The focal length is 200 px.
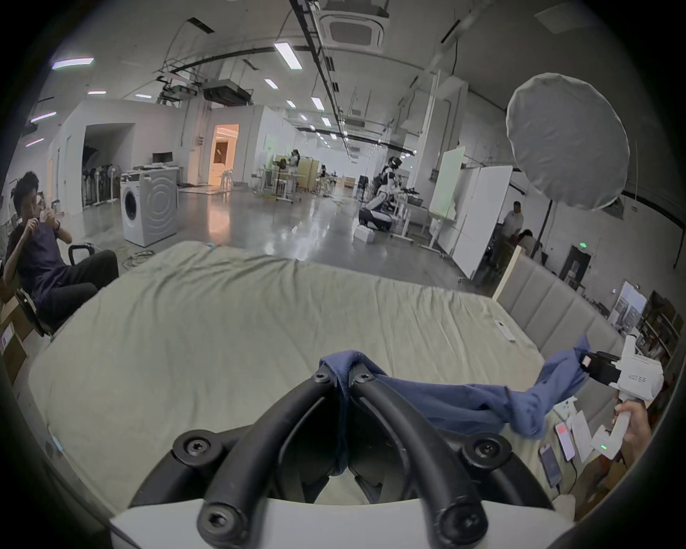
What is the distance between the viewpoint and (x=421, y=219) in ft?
17.14

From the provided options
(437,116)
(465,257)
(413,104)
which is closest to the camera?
(465,257)

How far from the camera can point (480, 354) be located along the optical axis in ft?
2.08

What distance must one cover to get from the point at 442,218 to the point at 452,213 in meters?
0.33

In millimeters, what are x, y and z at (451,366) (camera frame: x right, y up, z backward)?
(353, -298, -567)

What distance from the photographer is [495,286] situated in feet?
10.09

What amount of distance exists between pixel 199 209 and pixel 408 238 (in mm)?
4284

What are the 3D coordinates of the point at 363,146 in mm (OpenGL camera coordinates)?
(683, 4458, -6133)

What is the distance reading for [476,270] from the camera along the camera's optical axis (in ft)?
8.19

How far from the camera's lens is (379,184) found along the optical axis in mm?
4028

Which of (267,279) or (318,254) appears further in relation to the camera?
(318,254)

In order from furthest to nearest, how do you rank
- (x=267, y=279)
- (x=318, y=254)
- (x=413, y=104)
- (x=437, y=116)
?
1. (x=413, y=104)
2. (x=437, y=116)
3. (x=318, y=254)
4. (x=267, y=279)

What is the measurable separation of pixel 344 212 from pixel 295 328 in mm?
4882

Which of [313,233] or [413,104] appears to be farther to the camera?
[413,104]

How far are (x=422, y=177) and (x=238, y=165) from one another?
5871 mm

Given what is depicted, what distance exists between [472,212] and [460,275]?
3.524 feet

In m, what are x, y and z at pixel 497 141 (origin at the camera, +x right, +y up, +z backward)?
(5.335, 4.636, -4.679)

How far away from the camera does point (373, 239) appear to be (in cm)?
347.4

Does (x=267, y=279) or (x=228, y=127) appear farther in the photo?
(x=228, y=127)

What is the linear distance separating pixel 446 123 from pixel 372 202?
375.9 centimetres

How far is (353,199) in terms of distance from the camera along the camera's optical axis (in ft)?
21.17

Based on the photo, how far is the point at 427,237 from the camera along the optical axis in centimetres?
459.1

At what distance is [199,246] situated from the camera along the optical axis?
0.91 m
